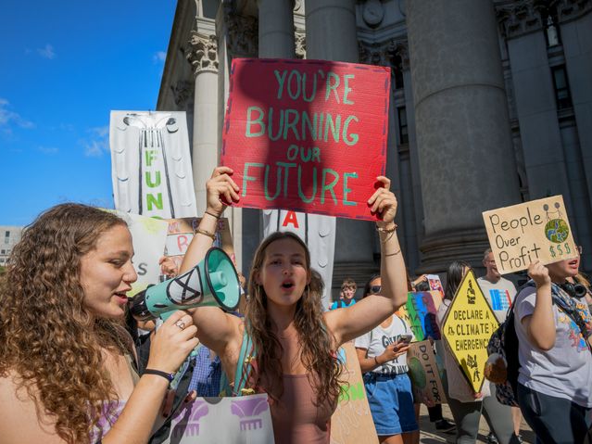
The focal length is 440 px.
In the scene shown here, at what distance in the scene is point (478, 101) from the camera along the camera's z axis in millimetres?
5911

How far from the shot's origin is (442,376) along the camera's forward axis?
472 cm

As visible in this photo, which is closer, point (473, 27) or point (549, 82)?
point (473, 27)

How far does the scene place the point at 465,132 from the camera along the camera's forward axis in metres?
5.88

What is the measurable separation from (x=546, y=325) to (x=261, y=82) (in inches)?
94.0

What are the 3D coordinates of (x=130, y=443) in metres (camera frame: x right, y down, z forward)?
(-0.48, 0.64, 1.27)

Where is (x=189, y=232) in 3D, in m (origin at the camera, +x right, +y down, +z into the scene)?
(-1.29, 0.12, 5.31)

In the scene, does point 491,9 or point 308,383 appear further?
point 491,9

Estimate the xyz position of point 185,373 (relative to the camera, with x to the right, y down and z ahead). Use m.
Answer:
(-0.41, 0.56, 1.63)

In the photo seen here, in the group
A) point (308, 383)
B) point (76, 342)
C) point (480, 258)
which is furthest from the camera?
point (480, 258)

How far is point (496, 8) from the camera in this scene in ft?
59.0

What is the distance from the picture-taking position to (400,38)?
22.5 metres

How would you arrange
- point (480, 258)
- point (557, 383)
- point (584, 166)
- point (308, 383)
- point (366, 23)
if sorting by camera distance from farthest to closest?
point (366, 23)
point (584, 166)
point (480, 258)
point (557, 383)
point (308, 383)

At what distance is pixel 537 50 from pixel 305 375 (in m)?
19.9

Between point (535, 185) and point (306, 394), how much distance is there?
17788 millimetres

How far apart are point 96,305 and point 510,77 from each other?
20574 mm

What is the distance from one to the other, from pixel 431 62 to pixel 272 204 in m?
4.51

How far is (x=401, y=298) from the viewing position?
2.45 meters

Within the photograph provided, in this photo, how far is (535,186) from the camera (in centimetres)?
1724

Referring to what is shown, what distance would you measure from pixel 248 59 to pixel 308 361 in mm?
2017

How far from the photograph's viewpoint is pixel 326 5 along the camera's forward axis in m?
9.82

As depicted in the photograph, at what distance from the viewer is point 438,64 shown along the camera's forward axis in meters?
6.15
